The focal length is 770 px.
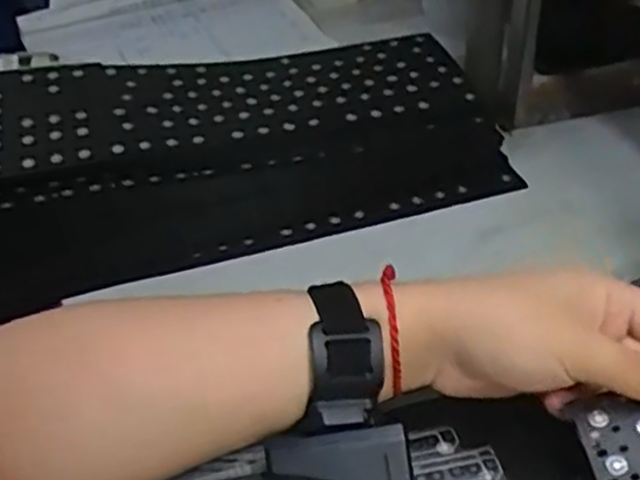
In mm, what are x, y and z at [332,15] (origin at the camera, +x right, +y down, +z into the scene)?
(14, -252, 864)

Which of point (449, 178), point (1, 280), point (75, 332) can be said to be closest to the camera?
point (75, 332)

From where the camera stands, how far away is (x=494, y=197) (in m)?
0.590

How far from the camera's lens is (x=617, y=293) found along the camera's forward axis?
1.256ft

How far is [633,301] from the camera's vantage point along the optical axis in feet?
1.260

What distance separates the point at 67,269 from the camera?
21.05 inches

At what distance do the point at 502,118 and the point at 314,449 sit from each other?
1.310 ft

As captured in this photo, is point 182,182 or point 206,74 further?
point 206,74

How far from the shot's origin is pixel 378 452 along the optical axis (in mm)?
363

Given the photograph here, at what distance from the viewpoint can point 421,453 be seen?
40.8 cm

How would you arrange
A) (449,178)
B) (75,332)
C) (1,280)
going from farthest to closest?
(449,178), (1,280), (75,332)

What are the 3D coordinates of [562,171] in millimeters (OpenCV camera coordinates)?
(195, -56, 625)

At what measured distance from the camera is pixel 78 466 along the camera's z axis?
0.370 m

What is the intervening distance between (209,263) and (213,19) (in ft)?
1.285

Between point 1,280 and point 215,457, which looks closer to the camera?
point 215,457

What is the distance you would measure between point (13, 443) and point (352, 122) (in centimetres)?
32.9

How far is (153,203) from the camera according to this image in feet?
1.743

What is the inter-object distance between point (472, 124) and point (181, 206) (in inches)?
9.01

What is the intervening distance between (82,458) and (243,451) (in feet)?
0.263

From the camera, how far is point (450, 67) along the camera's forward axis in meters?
0.613

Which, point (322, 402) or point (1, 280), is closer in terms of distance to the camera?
point (322, 402)

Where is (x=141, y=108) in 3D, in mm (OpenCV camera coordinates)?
(-131, -97, 559)
